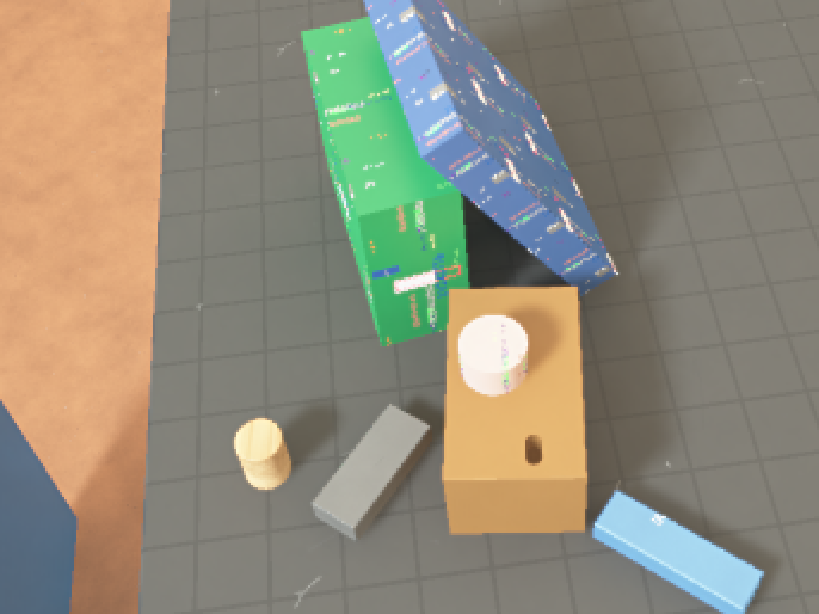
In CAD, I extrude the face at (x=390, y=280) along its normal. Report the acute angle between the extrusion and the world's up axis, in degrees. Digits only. 90
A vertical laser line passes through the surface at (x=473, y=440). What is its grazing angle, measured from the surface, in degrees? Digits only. 90
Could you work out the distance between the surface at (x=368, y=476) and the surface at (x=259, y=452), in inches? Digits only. 2.1
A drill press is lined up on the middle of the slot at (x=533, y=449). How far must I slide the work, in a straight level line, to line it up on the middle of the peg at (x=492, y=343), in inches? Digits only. 1.9
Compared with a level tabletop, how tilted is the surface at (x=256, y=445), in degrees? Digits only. 2
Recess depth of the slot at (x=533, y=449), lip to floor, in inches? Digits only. 0.5
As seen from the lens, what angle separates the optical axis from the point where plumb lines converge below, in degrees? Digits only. 36
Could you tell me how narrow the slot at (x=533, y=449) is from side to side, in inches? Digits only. 0.3
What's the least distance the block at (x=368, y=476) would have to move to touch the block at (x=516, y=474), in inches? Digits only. 0.4
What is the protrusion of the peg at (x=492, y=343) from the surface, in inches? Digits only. 0.8
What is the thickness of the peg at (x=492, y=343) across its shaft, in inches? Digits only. 1.3
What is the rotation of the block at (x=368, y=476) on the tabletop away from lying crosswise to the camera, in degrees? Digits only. 55
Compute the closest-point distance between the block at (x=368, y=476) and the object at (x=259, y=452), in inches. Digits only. 1.0
